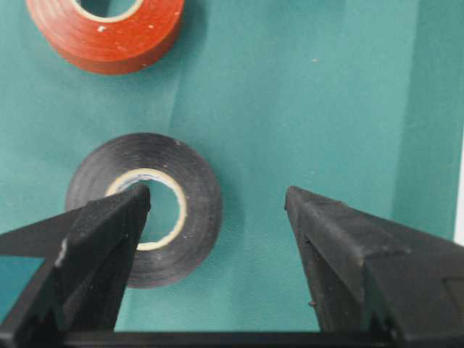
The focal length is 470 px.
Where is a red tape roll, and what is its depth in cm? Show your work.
Location: (123, 43)
Opposite edges: (46, 37), (176, 37)
Size in the image = 176 − 46 = 130 px
Actual size ≈ 6.1 cm
Distance = focal length × actual size / size in the image = 470 × 6.1 / 130 = 22.1 cm
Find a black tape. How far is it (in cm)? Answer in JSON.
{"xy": [162, 266], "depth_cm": 20.9}
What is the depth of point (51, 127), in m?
0.23
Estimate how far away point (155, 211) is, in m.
0.23
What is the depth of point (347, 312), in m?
0.12
